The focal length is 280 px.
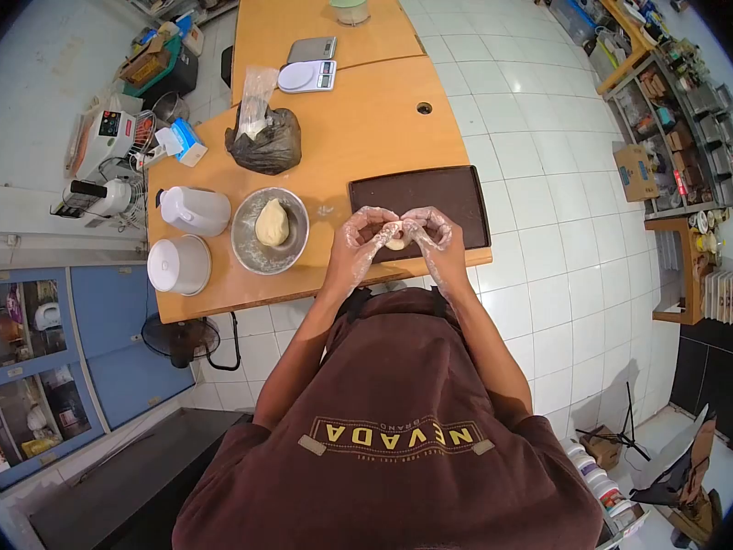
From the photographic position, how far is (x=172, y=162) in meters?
0.83

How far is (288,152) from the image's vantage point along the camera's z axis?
0.74m

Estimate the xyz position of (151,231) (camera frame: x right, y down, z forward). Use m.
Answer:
(-0.869, -0.188, 0.888)

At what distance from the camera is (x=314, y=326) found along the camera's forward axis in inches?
15.65

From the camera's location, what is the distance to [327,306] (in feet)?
1.30

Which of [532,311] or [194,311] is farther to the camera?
[532,311]

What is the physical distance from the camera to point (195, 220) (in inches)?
25.28

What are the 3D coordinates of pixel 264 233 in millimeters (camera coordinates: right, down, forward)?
(-284, -118, 751)

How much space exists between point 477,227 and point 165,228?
104.8cm

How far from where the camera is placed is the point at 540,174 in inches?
53.27

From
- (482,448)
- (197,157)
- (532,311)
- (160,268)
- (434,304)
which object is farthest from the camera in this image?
(532,311)

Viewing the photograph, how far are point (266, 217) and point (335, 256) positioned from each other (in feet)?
1.48

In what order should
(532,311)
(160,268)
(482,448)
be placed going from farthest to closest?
(532,311) > (160,268) > (482,448)

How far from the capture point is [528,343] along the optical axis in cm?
141.8

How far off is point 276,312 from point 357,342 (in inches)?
52.28

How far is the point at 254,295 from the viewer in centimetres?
84.0

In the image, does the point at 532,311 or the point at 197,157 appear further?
the point at 532,311

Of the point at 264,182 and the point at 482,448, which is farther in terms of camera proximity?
the point at 264,182

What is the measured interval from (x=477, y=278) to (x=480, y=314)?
3.804 ft

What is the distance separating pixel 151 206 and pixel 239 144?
0.53 metres

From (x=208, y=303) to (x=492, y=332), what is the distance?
875 millimetres

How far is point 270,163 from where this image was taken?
74.7 cm

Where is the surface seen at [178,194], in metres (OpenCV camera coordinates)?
(-0.520, -0.230, 0.633)
